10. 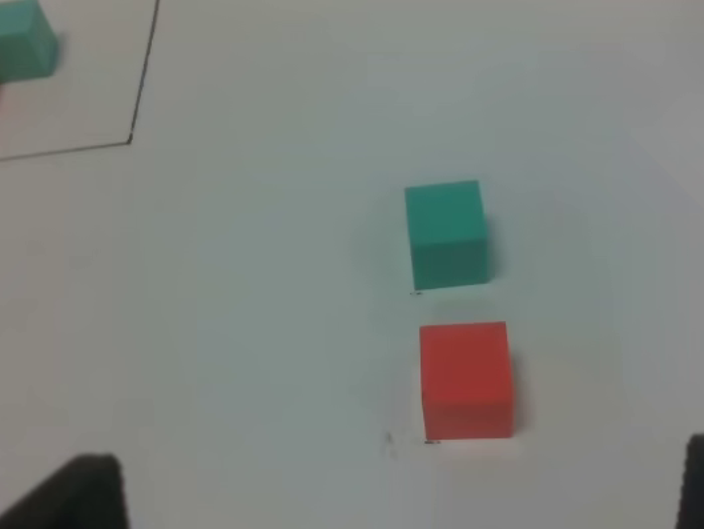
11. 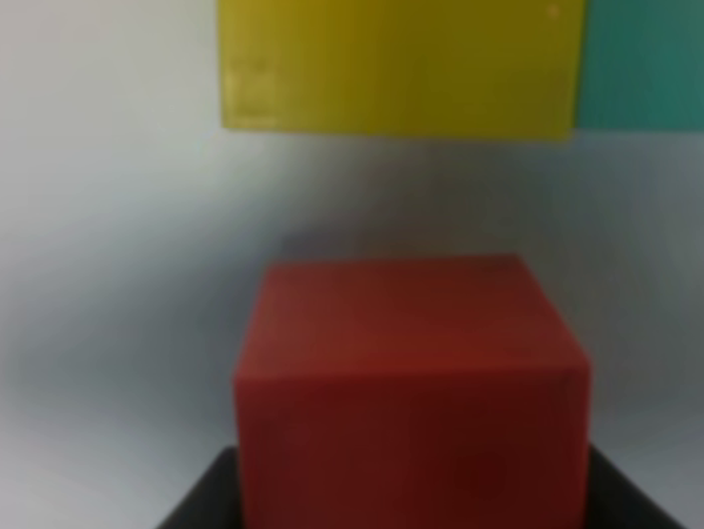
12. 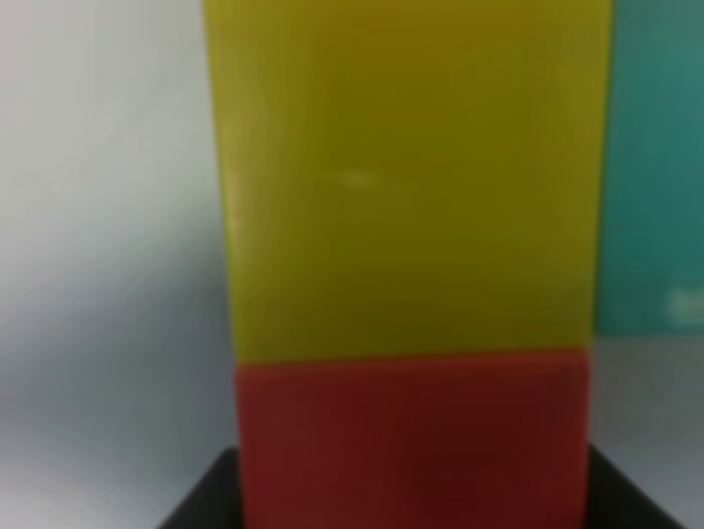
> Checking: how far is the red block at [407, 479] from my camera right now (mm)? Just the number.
96
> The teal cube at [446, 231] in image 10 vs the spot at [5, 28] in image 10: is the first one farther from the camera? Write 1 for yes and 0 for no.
0
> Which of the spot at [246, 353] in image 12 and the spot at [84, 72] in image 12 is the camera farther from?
spot at [84, 72] in image 12
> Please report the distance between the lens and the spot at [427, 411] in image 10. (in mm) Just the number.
341
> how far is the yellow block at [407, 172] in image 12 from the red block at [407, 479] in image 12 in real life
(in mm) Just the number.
37
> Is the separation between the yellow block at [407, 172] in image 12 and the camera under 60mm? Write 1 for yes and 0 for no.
0
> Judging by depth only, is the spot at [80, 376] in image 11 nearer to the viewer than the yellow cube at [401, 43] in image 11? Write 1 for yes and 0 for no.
0
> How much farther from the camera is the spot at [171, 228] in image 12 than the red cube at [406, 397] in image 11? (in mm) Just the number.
22
